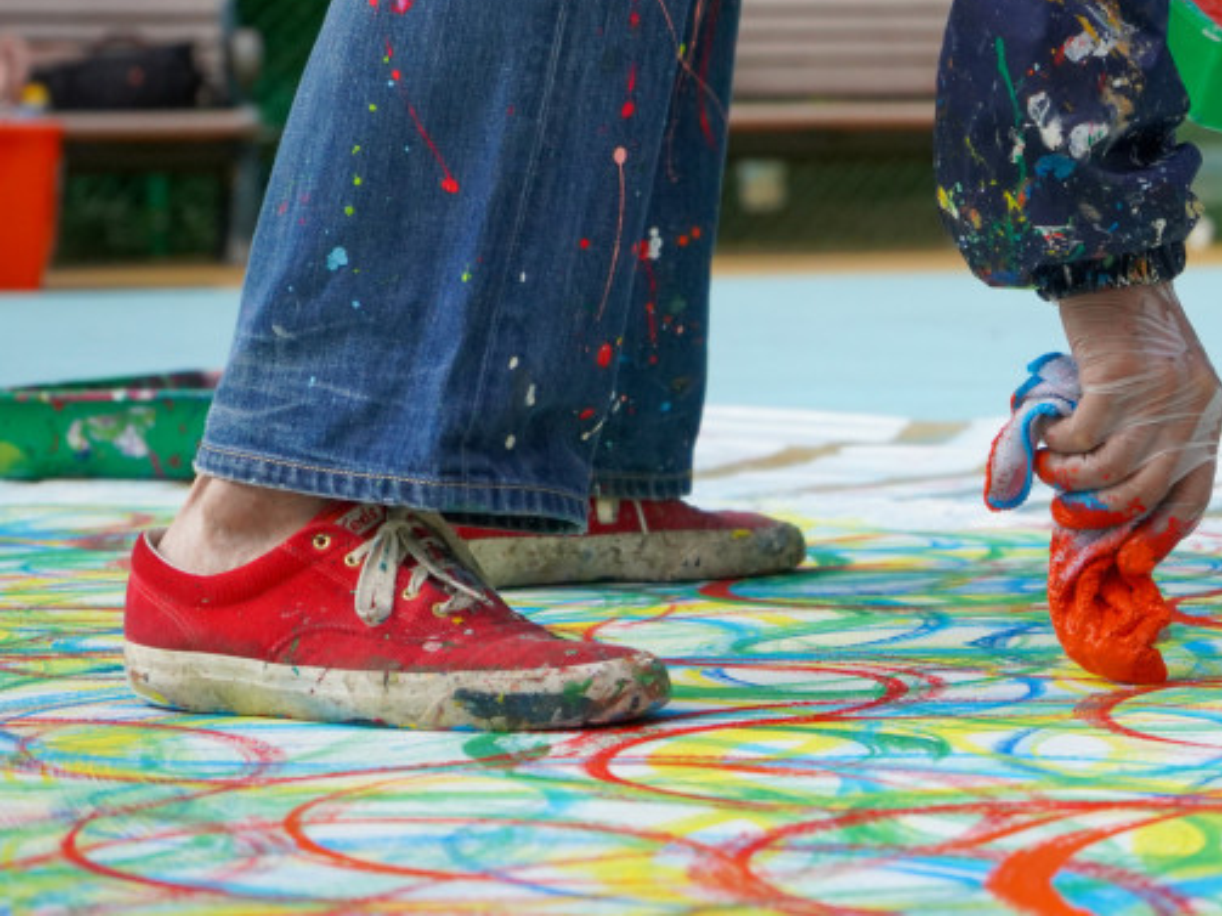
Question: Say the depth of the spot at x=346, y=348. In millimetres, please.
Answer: Looks like 1765 mm.

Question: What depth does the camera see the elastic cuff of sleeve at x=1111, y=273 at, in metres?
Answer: The elastic cuff of sleeve at x=1111, y=273 sits about 1.823 m away.

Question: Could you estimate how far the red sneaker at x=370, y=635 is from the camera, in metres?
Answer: 1.775 m or so.

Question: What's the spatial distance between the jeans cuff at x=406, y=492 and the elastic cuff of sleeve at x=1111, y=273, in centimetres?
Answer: Around 35.4 cm, point to point.

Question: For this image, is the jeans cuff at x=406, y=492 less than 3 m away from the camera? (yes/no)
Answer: Yes.

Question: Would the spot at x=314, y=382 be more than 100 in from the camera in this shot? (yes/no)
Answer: No.

